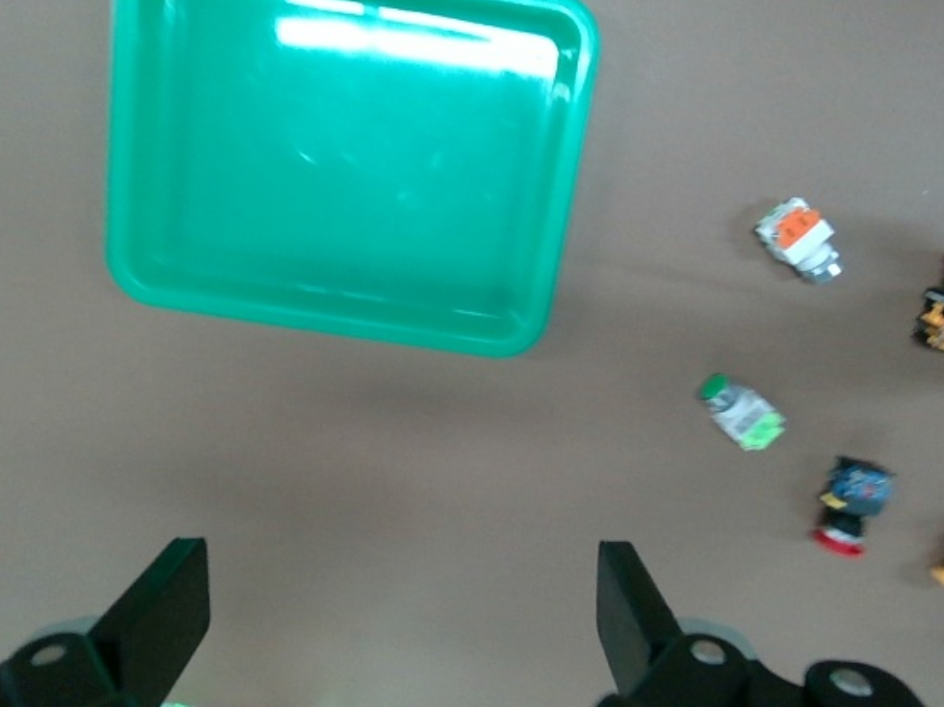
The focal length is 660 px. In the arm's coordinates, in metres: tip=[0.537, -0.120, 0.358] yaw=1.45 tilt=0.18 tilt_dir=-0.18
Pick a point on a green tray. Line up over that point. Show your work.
Green tray: pixel (339, 145)
Spot straight below the gripper: (437, 261)
Offset right in the picture ≈ -0.070 m
Offset up in the picture ≈ 0.089 m
Picture right, in the arm's axes = (cos(yaw), sin(yaw)) = (cos(1.45), sin(1.45)) = (0.121, 0.993)
Picture up, in the arm's axes = (-sin(yaw), cos(yaw)) = (-0.993, 0.121)
Move = offset right × picture right + offset up × picture up = -0.070 × (0.121, 0.993) + 0.089 × (-0.993, 0.121) = (-0.097, -0.059) m
Target = tip + move = (0.537, -0.120) + (-0.097, -0.059) = (0.440, -0.179) m
Distance to move = √((-0.097)² + (-0.059)²) = 0.114 m
Already lined up (within 0.02 m)? 0.114 ≥ 0.02, so no
